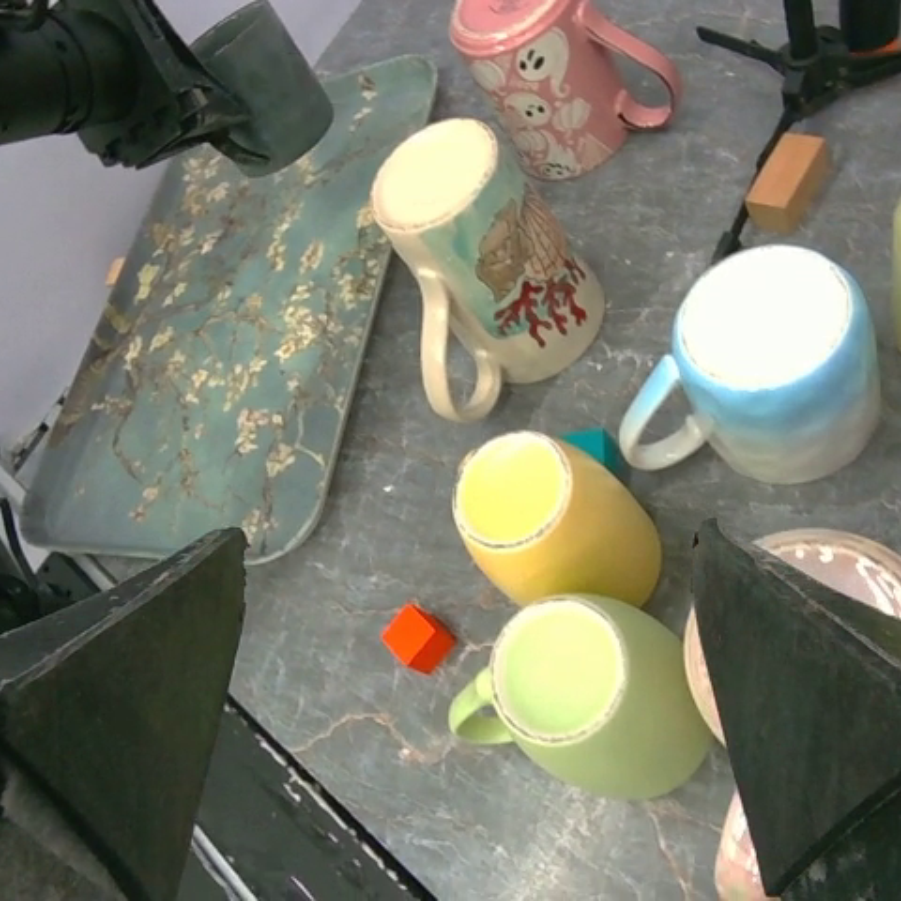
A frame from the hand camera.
(1) If you're looking at the green mug at pixel (582, 689) in the image and want to look at the blue-and-white mug at pixel (770, 365) next, which way do you shift your gaze, right or left?
Solution: right
(2) Should the photographer's focus distance for the base-up pinkish mug at pixel (532, 45) be set nearer or farther compared with that for the green mug at pixel (582, 689)?
Solution: farther
(3) To get the green mug at pixel (582, 689) sliding toward the blue-and-white mug at pixel (770, 365), which side of it do I hit, left or right, camera view?
Solution: left
